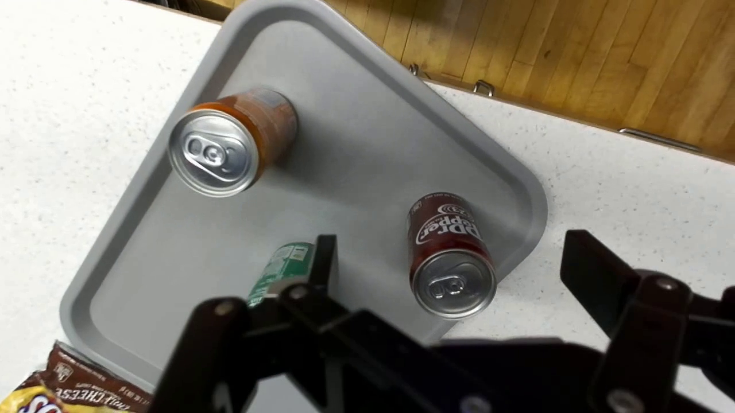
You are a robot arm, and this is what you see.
1. Check whether the width of the brown dr pepper can at (445, 229) is under 2.2 centimetres. True or false?
false
2. Estimate the true distance between the green sprite can at (284, 266) and the brown dr pepper can at (445, 229).
13.5 centimetres
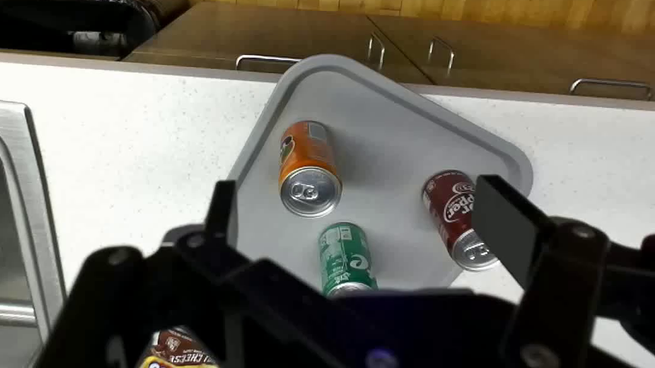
3. Estimate the true distance between the white counter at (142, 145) and the snack bag at (179, 350).
28.8 centimetres
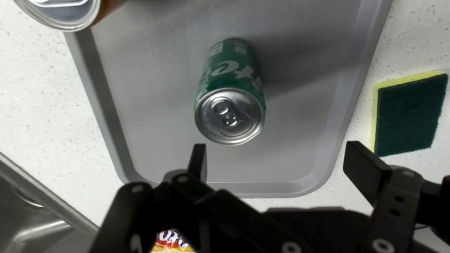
4. Estimate the true distance between the sprite can at (233, 77) and the fanta can at (70, 14).
11.0 centimetres
